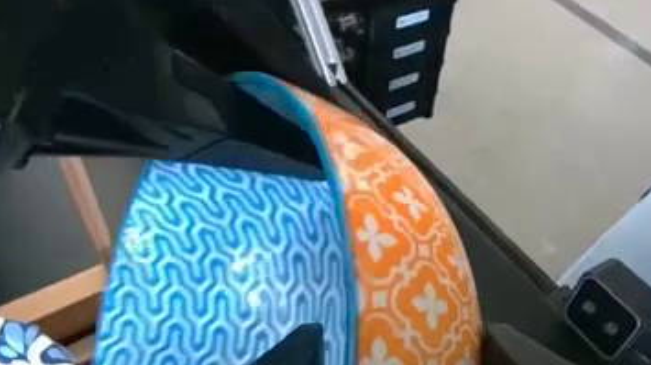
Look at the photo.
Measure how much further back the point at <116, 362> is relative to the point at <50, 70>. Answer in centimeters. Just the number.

4.5

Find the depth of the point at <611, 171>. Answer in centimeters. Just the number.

161.3

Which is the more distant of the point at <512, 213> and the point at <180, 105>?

point at <512, 213>

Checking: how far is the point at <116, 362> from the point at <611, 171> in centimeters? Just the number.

169.2

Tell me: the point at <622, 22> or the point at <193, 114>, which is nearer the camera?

point at <193, 114>

